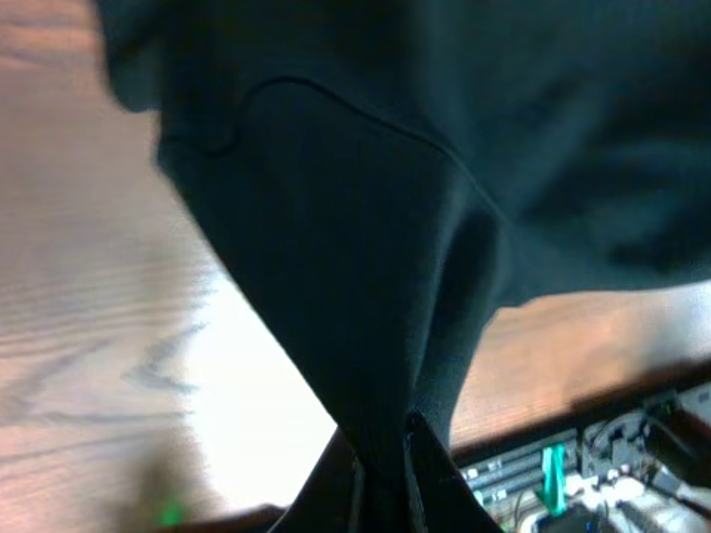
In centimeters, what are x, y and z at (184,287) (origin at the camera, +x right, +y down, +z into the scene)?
(-12.3, 1.6, 35.5)

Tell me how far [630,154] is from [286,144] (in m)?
0.266

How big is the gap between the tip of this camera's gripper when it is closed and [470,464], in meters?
0.403

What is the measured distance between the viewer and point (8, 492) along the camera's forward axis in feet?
1.205

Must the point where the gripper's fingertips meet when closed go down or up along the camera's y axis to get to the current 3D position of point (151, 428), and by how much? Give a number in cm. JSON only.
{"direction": "down", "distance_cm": 9.2}

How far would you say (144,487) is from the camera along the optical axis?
1.292 ft

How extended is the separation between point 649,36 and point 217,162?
33.3 cm

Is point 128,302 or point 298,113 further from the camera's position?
point 128,302

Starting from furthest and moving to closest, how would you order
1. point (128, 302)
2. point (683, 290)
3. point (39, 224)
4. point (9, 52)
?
point (683, 290) > point (128, 302) > point (39, 224) > point (9, 52)

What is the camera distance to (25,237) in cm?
32.1

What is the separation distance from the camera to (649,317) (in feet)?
1.572

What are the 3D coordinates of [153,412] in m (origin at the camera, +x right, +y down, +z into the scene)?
(-0.155, 0.112, 0.377)

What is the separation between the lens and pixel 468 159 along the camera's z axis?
0.347 m

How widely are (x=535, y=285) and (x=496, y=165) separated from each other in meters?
0.120

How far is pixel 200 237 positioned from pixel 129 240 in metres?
0.046

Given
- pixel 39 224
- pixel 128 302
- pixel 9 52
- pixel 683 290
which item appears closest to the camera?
pixel 9 52

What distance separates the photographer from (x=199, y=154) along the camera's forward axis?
316mm

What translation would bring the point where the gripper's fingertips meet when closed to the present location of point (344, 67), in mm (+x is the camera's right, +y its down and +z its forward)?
(-12, -162, 215)

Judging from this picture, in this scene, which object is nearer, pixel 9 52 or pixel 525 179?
pixel 9 52

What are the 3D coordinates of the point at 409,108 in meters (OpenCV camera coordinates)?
(0.037, -0.106, 0.323)

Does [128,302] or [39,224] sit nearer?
[39,224]

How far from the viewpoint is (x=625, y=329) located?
0.475 meters

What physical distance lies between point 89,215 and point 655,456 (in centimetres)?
56.2

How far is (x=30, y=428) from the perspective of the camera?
35.7cm

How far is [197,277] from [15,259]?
0.112 metres

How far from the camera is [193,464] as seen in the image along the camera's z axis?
15.69 inches

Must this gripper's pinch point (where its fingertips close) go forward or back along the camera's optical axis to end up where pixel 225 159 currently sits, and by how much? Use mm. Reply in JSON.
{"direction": "forward", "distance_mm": 217}
